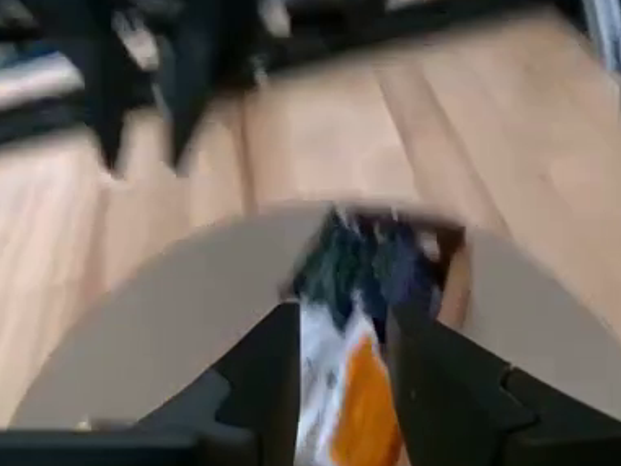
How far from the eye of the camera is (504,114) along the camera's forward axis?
1.480ft

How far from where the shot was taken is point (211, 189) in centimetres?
45.7

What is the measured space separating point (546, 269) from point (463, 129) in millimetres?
156

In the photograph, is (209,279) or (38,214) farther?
(38,214)

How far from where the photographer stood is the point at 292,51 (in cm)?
55.5

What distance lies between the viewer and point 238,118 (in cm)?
52.4

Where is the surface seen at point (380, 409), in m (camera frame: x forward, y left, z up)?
(0.236, -0.031, -0.079)

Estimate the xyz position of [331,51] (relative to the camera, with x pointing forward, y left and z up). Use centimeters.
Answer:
(55.9, -2.2, 19.2)

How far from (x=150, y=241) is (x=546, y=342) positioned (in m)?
0.30

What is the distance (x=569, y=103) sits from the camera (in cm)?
44.5

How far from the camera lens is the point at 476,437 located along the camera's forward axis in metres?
0.07

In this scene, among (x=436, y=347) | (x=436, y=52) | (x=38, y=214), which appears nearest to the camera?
(x=436, y=347)

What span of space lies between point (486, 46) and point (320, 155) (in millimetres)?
213

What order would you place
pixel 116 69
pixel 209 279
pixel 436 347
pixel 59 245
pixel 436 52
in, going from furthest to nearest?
1. pixel 436 52
2. pixel 59 245
3. pixel 209 279
4. pixel 116 69
5. pixel 436 347

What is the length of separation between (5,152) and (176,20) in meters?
0.43

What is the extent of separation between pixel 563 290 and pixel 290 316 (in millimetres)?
278

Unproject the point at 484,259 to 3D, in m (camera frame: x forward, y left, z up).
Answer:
(0.351, -0.115, -0.018)

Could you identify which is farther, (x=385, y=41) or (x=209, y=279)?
(x=385, y=41)

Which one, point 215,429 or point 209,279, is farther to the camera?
point 209,279

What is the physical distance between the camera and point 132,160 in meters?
0.51

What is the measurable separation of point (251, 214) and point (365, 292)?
0.599 feet

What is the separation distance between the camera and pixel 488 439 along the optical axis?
63mm

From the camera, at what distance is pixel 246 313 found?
1.180 ft
